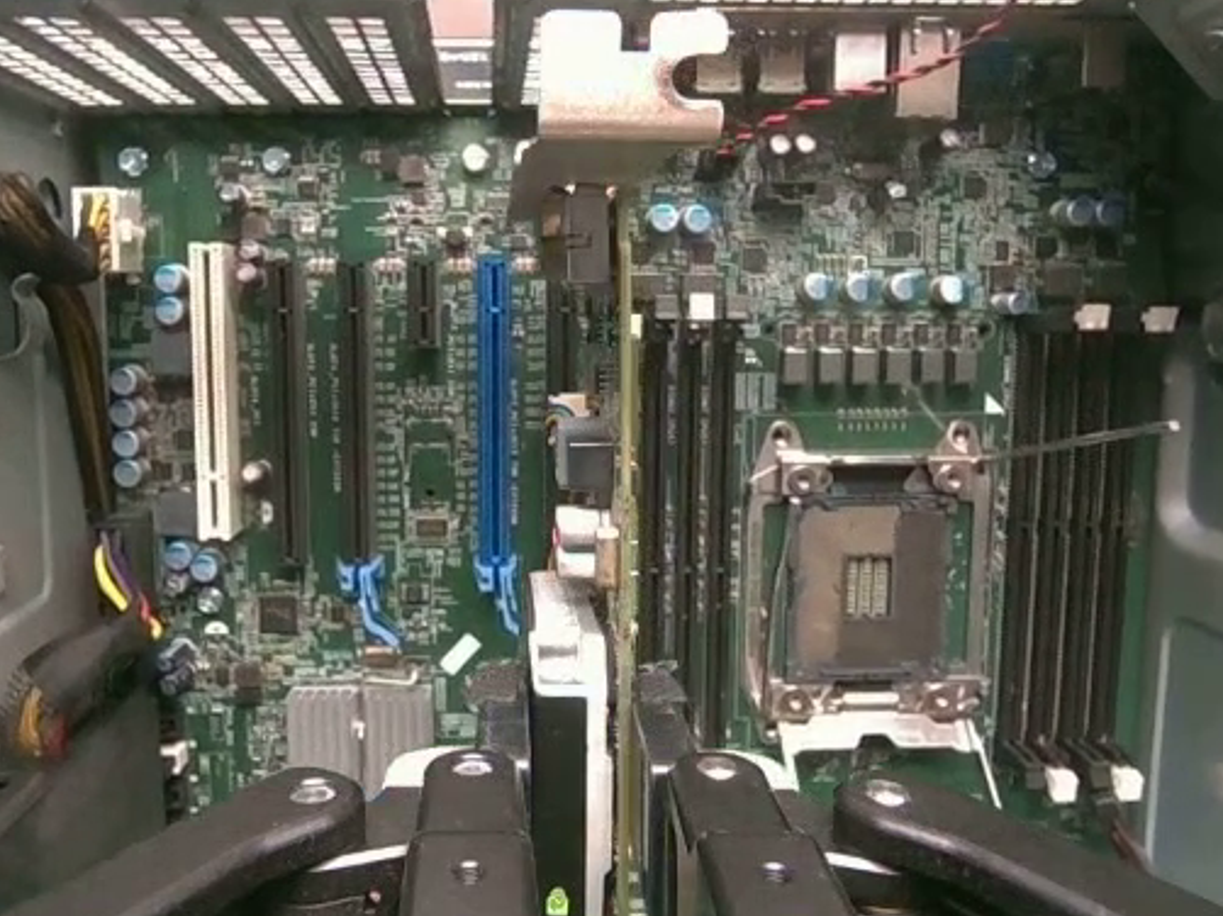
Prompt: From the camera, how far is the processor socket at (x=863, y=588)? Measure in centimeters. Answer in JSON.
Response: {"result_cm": 29.8}

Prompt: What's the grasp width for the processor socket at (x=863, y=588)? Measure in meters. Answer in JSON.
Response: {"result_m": 0.078}

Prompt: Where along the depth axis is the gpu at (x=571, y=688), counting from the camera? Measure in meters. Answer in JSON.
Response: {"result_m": 0.129}

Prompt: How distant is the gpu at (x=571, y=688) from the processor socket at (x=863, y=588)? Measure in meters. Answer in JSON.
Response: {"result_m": 0.197}

